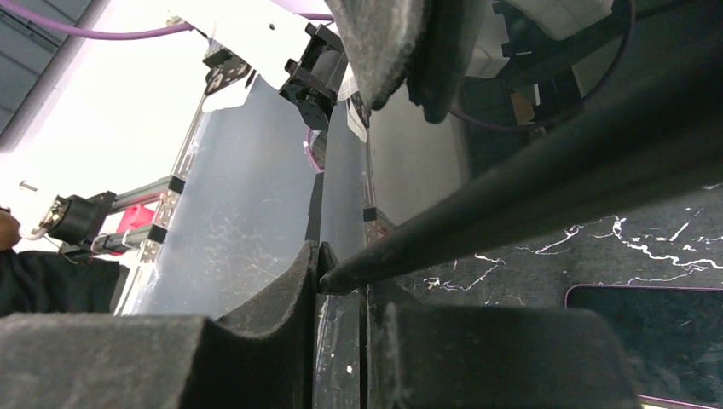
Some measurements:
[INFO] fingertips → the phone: 23 centimeters
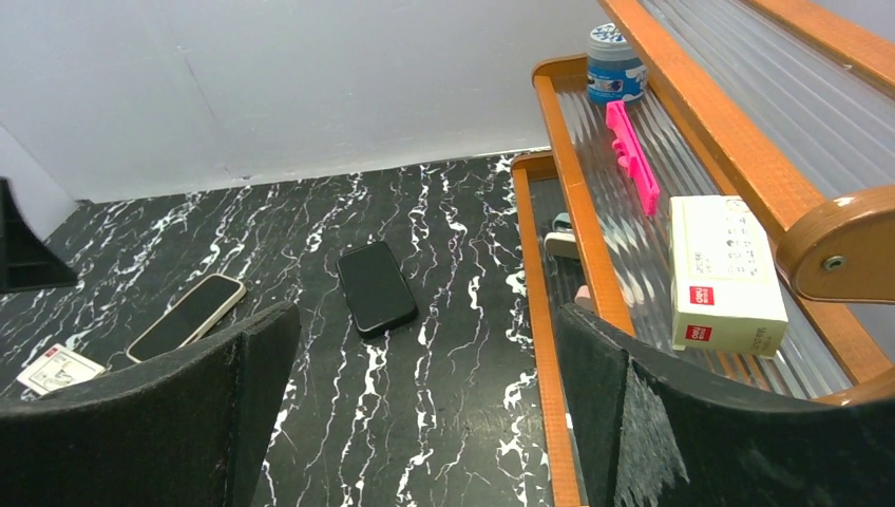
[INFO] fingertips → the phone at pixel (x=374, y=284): 44 centimeters
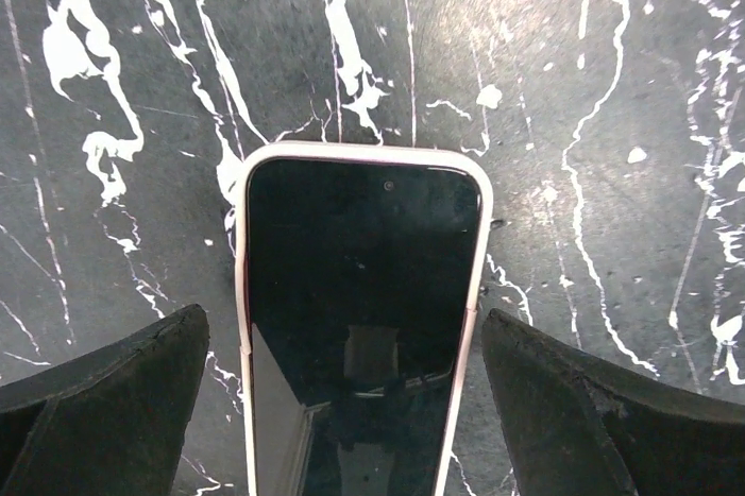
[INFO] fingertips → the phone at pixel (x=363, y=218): 3 centimeters
